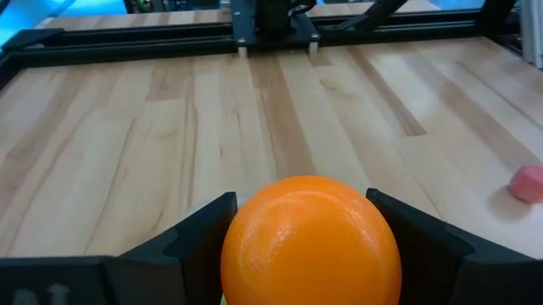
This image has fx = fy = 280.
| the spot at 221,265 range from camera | 80 mm |
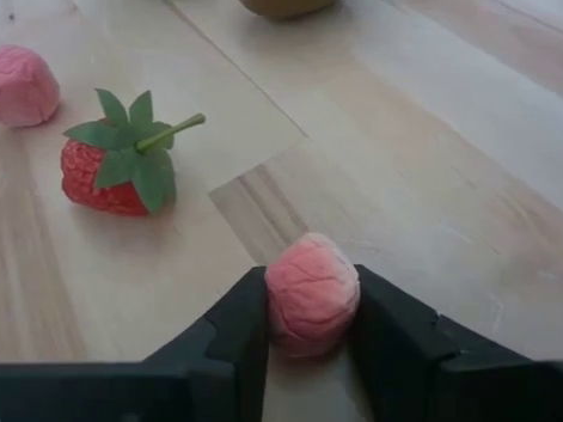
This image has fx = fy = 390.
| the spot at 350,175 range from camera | 138 mm |
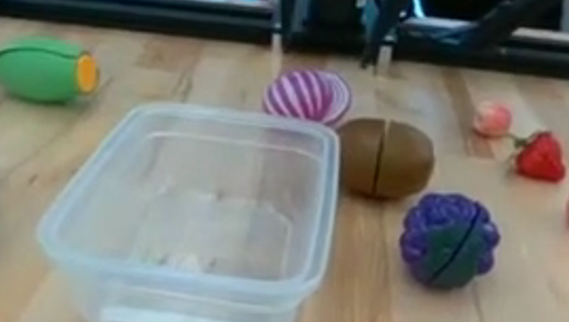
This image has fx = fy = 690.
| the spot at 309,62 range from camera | 685 mm |
